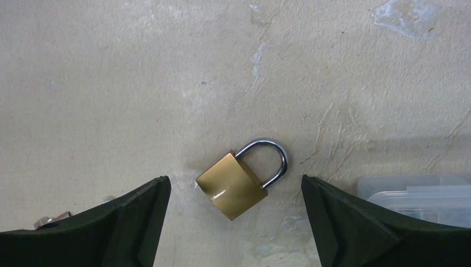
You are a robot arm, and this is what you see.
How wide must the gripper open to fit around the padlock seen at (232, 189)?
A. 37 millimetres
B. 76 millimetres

A

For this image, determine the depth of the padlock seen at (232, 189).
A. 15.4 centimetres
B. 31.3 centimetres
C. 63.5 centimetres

A

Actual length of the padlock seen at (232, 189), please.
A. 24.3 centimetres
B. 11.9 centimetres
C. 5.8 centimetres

C

